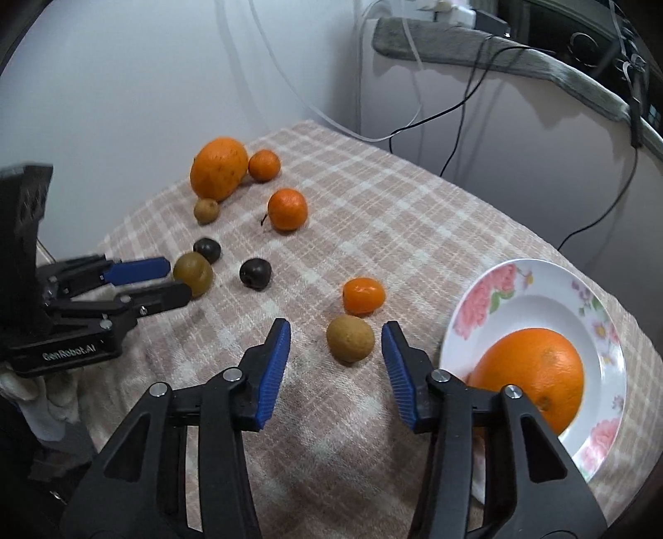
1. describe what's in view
Robot grippers reach over a checkered cloth with small round fruits scattered on it and a floral plate holding an orange fruit.
2. Depth of the small tan fruit seen at 350,338 from the viewer?
0.138 meters
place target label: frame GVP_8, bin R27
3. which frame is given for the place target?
The place target's frame is GVP_8.
4. Answer this for the image: the spot at pixel 433,368 closer to the camera than the spot at pixel 123,234? True or false?
True
5. Which object lies further away from the lens, the spot at pixel 474,321 or the spot at pixel 334,206?
The spot at pixel 334,206
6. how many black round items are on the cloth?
There are two black round items on the cloth.
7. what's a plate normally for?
holding or serving food
